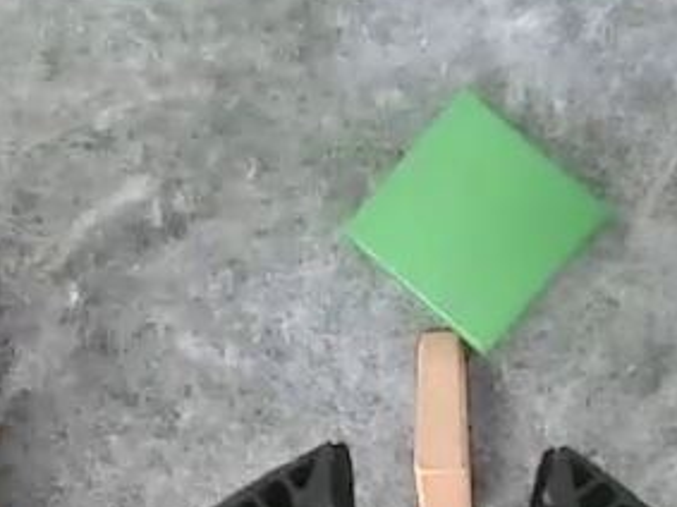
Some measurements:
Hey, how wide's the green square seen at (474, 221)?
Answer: That'd be about 35 mm.
